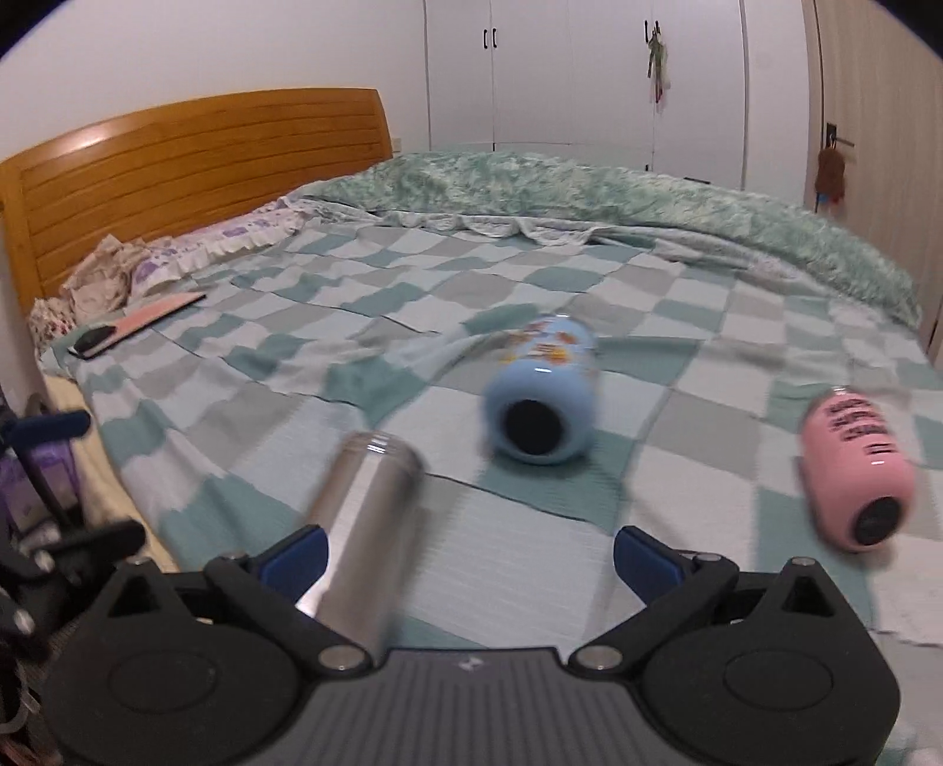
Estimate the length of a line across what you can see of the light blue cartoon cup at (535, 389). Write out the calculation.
Real size ~ 7.7 cm
Opposite edges: (484, 389), (597, 391)
Size in pixels = sqrt((597 - 484)**2 + (391 - 389)**2) = 113 px
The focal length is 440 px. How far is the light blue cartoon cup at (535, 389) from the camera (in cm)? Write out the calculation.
Distance from the camera = focal length * real size / size in pixels = 440 * 7.7 / 113 = 30.0 cm
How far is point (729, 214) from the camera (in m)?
0.73
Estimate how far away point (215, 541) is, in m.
0.25
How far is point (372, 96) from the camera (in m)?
1.67
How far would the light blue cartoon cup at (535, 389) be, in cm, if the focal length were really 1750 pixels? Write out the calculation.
Distance from the camera = focal length * real size / size in pixels = 1750 * 7.7 / 113 = 119.2 cm
